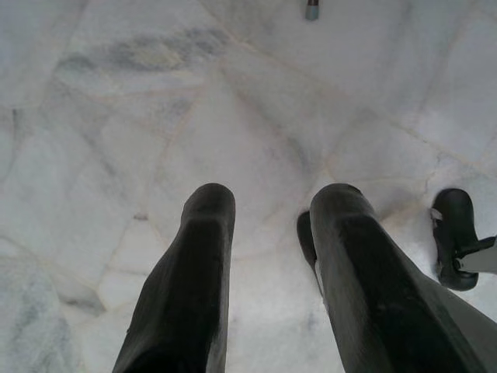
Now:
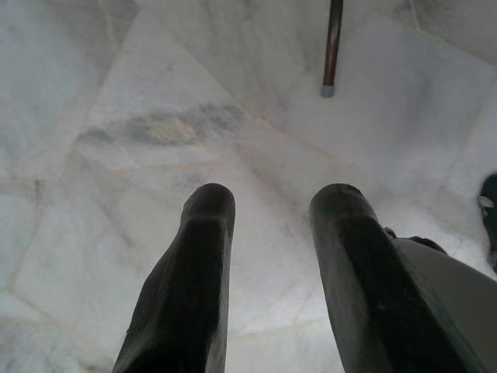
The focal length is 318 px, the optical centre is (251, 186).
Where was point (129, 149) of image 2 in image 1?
[112, 75]
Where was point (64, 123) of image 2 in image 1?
[44, 50]
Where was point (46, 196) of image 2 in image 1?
[24, 126]
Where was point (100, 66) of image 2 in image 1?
out of view
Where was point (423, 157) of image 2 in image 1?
[403, 78]
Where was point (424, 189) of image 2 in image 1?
[404, 110]
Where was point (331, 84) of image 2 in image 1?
[315, 4]
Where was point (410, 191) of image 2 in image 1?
[391, 112]
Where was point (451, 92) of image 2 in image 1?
[430, 14]
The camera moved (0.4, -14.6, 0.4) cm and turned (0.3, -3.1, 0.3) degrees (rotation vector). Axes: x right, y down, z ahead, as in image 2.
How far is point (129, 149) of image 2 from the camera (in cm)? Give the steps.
In image 1: (112, 75)
Lens distortion: small
With the camera's turn undone = (112, 75) rotated by (-0.3, 3.1, -0.3) degrees = (132, 80)
Shift in y = 80 - 149 = -69 px
Pixels from centre = 80 - 186 = -106 px
Depth = (focal length × move down - pixels from centre × move ahead) / shift = (318 × (-14.6) - (-106) × 0.4) / (-69) = (-4642.8 - (-42.4)) / (-69) = -4600.4 / (-69) = 66.7 cm
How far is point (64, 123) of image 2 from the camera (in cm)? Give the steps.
In image 1: (44, 50)
Lens distortion: small
With the camera's turn undone = (44, 50) rotated by (-0.3, 3.1, -0.3) degrees = (67, 57)
Shift in y = 57 - 123 = -66 px
Pixels from centre = 57 - 186 = -129 px
Depth = (focal length × move down - pixels from centre × move ahead) / shift = (318 × (-14.6) - (-129) × 0.4) / (-66) = (-4642.8 - (-51.6)) / (-66) = -4591.2 / (-66) = 69.6 cm
